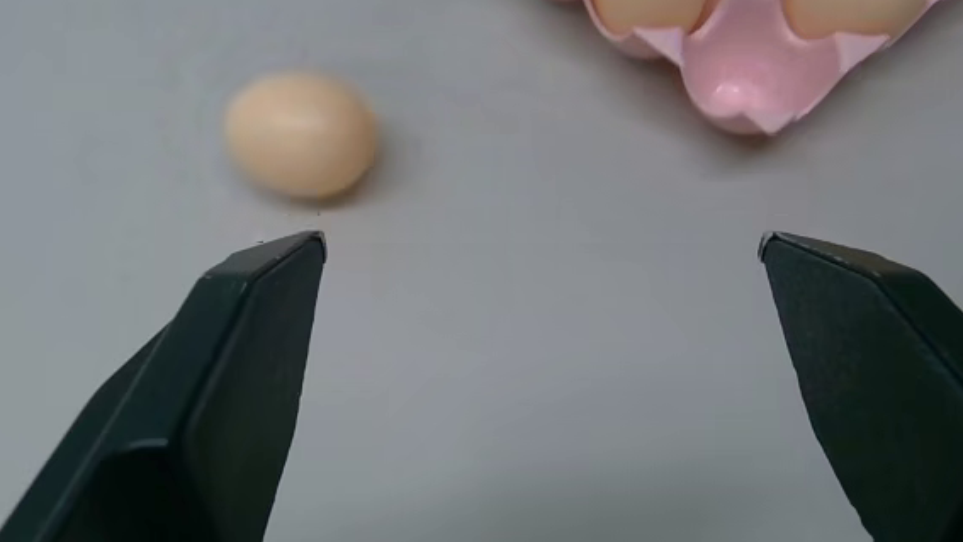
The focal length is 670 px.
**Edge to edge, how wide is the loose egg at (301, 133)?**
1.8 inches

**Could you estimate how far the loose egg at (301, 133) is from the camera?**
7.6 inches

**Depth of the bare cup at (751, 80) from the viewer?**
9.1 inches

